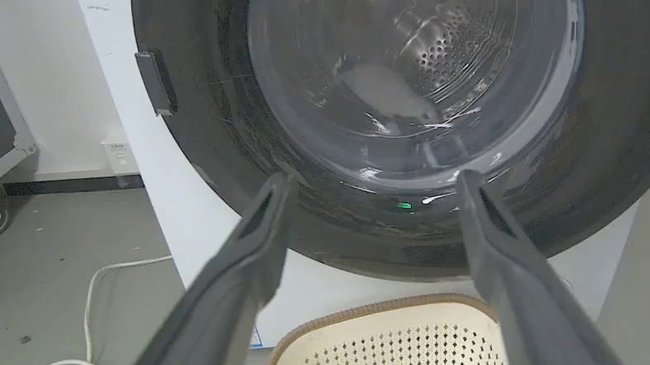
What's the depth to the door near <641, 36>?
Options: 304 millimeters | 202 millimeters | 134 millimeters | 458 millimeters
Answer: 304 millimeters
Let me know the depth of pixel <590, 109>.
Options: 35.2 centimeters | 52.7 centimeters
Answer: 35.2 centimeters
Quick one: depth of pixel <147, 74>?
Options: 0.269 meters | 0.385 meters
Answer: 0.385 meters
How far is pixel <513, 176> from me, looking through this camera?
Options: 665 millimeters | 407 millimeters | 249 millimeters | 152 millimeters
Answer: 407 millimeters
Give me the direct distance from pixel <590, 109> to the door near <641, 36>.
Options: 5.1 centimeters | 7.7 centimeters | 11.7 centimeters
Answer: 7.7 centimeters
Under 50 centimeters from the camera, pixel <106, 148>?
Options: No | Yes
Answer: No
